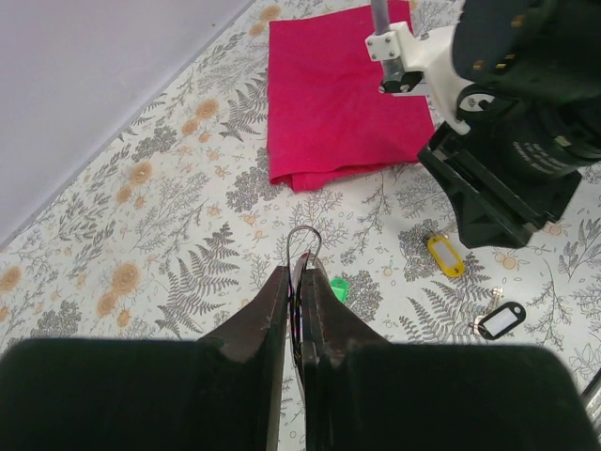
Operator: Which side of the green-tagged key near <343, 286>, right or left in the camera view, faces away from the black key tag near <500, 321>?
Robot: left
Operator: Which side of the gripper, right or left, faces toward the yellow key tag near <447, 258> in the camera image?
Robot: right
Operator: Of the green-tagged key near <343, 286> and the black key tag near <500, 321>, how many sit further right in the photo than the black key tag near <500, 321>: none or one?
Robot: none
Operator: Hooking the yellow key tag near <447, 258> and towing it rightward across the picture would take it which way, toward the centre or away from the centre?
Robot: away from the centre
